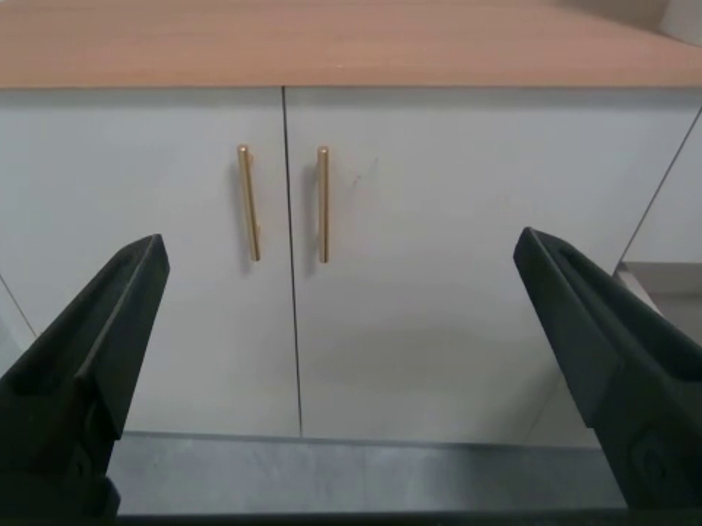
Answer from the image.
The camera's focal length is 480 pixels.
What distance separates the spot at pixel [478, 323] from the camera?
The camera is 27.1 inches from the spot at pixel [478, 323].

From the camera, how far is the cabinet doors at pixel [280, 263]?
Its depth is about 23.3 inches.

Determine the distance from the spot at pixel [695, 326] to the cabinet doors at pixel [280, 263].
About 26.4 inches.

Check whether the distance from the camera to the spot at pixel [187, 63] exceeds 30 inches. Write 1 for yes and 0 for no.
0

How much distance separates the camera from the spot at pixel [57, 225]?
21.0 inches, roughly.

Seen from the camera, which is farther off, the spot at pixel [354, 487] or the spot at pixel [470, 374]?
The spot at pixel [354, 487].

Estimate the camera's range to the spot at pixel [695, 326].
I'd say 31.1 inches.

